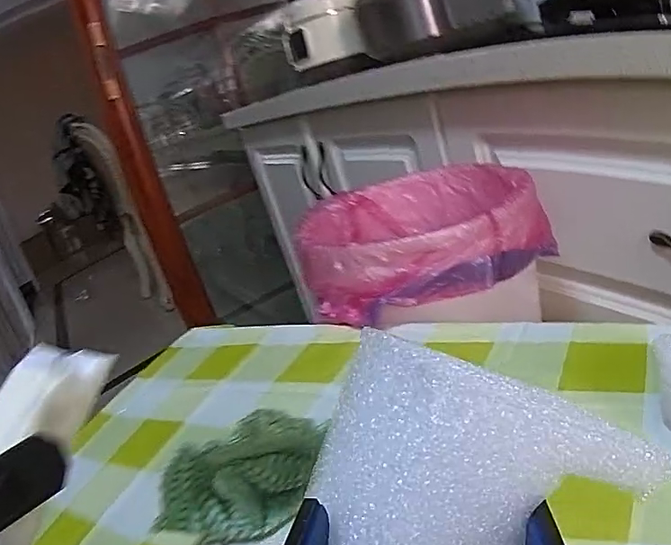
How far away from the viewer does the spot at (x=221, y=419) sit, in mm? -> 421mm
Give the depth of the spot at (x=416, y=531) relative to the camera. Answer in mm. -> 104mm
Distance from camera to the spot at (x=584, y=534): does it exceed 100mm? Reply YES or NO. -> YES
please estimate depth for the spot at (x=67, y=435)
Answer in mm. -> 157mm
checking depth order, the spot at (x=147, y=71) or the spot at (x=1, y=405) nearer the camera? -> the spot at (x=1, y=405)
The spot at (x=207, y=119) closer than 2000mm to the lens? Reply YES or NO. -> YES
If I drew a straight line from the spot at (x=221, y=419) to the spot at (x=584, y=534), how long would it be, in mm? -> 289mm
From the spot at (x=416, y=531), how far is the spot at (x=147, y=71), in mm? -> 1538mm
